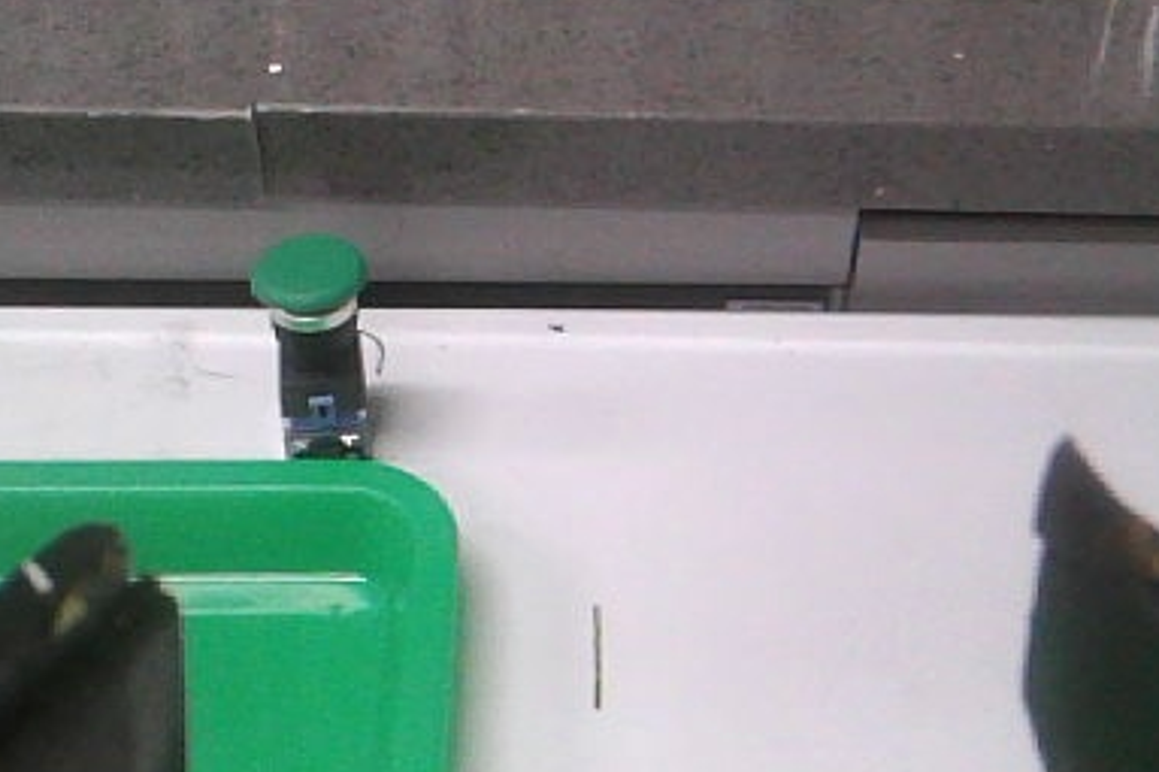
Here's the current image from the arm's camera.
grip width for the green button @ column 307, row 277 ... 4 centimeters
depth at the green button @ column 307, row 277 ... 49 centimeters
